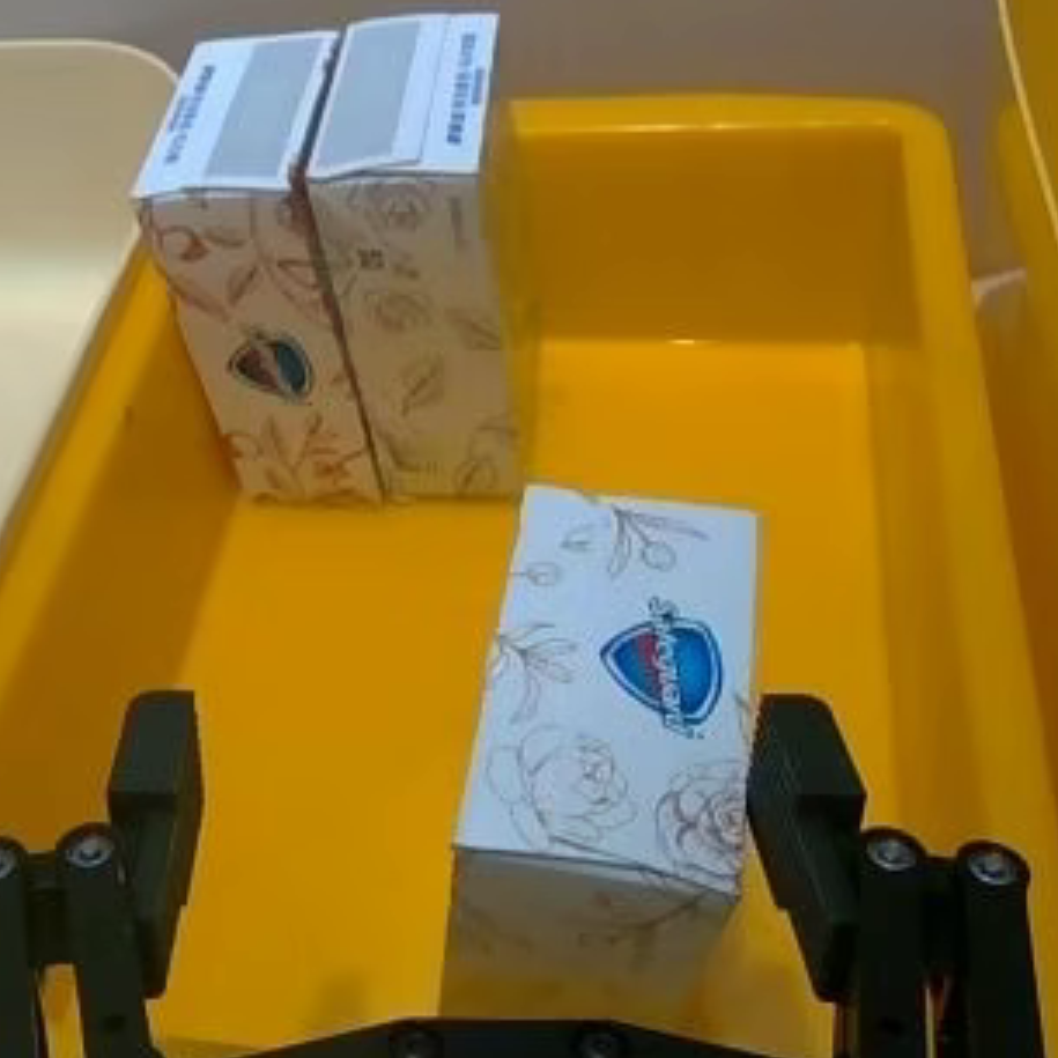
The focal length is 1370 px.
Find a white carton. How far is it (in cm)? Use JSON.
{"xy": [223, 216], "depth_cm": 27.9}
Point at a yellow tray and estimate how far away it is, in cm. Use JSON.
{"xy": [747, 261], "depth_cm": 34.5}
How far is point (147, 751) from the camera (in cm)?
16.1
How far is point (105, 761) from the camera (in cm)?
27.8
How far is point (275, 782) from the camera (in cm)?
29.7
